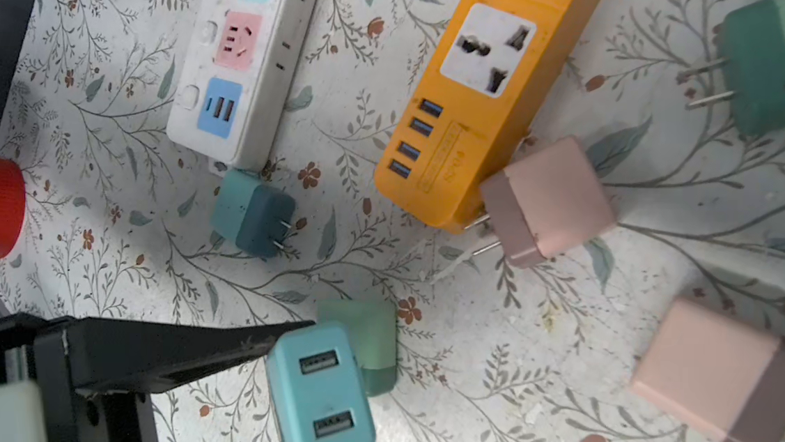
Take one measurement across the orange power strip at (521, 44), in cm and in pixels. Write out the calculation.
Actual size ≈ 5.6 cm
Opposite edges: (456, 11), (563, 65)
Apparent size = √((563 - 456)² + (65 - 11)²) = 120 px
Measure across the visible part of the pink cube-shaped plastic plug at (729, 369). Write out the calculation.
Actual size ≈ 3.9 cm
Opposite edges: (697, 430), (752, 327)
Apparent size = √((752 - 697)² + (430 - 327)²) = 117 px
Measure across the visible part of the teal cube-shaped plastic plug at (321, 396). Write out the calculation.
Actual size ≈ 2.8 cm
Opposite edges: (275, 409), (364, 386)
Apparent size = √((364 - 275)² + (409 - 386)²) = 92 px
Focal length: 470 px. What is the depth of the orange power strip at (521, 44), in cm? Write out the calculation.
Distance = focal length · actual size / apparent size = 470 · 5.6 / 120 = 21.9 cm
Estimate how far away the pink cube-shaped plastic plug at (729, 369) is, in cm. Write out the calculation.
Distance = focal length · actual size / apparent size = 470 · 3.9 / 117 = 15.7 cm
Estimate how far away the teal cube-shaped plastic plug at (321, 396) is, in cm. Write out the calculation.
Distance = focal length · actual size / apparent size = 470 · 2.8 / 92 = 14.3 cm
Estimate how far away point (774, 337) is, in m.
0.160
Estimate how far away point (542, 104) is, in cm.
23.2
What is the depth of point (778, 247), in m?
0.181
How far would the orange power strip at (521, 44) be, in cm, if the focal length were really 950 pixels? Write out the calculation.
Distance = focal length · actual size / apparent size = 950 · 5.6 / 120 = 44.3 cm
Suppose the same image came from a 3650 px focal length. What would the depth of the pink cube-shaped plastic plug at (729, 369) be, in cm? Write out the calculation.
Distance = focal length · actual size / apparent size = 3650 · 3.9 / 117 = 121.7 cm
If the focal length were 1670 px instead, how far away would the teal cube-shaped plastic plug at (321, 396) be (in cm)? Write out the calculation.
Distance = focal length · actual size / apparent size = 1670 · 2.8 / 92 = 50.8 cm
